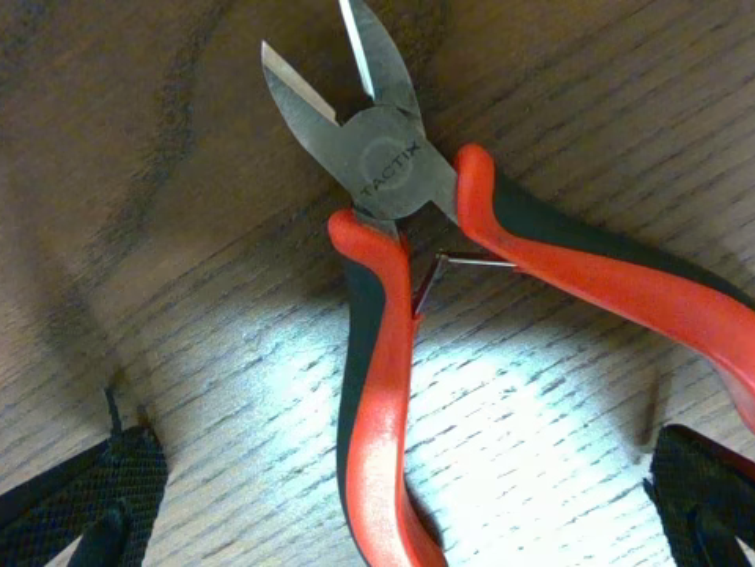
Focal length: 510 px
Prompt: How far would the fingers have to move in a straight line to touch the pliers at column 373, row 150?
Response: 59 millimetres

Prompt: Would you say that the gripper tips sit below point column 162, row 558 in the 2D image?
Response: no

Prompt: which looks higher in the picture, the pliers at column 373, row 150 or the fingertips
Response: the pliers at column 373, row 150

